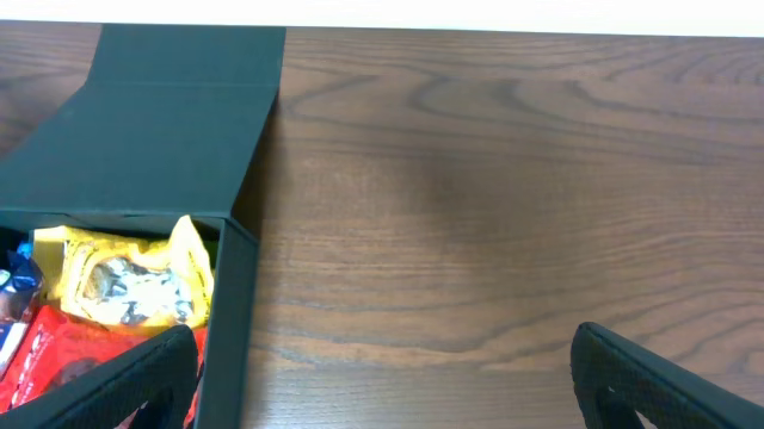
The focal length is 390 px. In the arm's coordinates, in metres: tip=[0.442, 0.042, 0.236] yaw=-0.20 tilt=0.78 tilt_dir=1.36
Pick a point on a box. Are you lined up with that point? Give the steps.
Box: at (134, 161)
Where the gripper would land, going straight down: (376, 353)
Offset right in the picture ~ -0.197 m
Offset up in the picture ~ 0.145 m
Picture right, in the arm's axes = (cos(yaw), sin(yaw)) = (cos(-0.20), sin(-0.20)) = (0.980, -0.199)
Picture up, in the arm's axes = (-sin(yaw), cos(yaw)) = (0.199, 0.980)
Move = offset right * picture right + offset up * picture up = -0.197 * (0.980, -0.199) + 0.145 * (0.199, 0.980) = (-0.164, 0.181) m
Goal = tip + move = (0.442, 0.042) + (-0.164, 0.181) = (0.278, 0.223) m
Length of the move = sqrt((-0.164)**2 + 0.181**2) = 0.244 m
Lined up (within 0.02 m)? 0.244 >= 0.02, so no
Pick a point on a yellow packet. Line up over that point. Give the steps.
Yellow packet: at (131, 284)
Where the gripper would land, going straight down: (376, 353)
Offset right in the picture ~ -0.182 m
Offset up in the picture ~ 0.047 m
Picture right, in the arm's axes = (cos(yaw), sin(yaw)) = (cos(-0.20), sin(-0.20)) = (0.980, -0.199)
Picture up, in the arm's axes = (-sin(yaw), cos(yaw)) = (0.199, 0.980)
Move = offset right * picture right + offset up * picture up = -0.182 * (0.980, -0.199) + 0.047 * (0.199, 0.980) = (-0.169, 0.082) m
Goal = tip + move = (0.442, 0.042) + (-0.169, 0.082) = (0.273, 0.124) m
Length of the move = sqrt((-0.169)**2 + 0.082**2) = 0.188 m
Lined up before moving (within 0.02 m)? 0.188 >= 0.02, so no
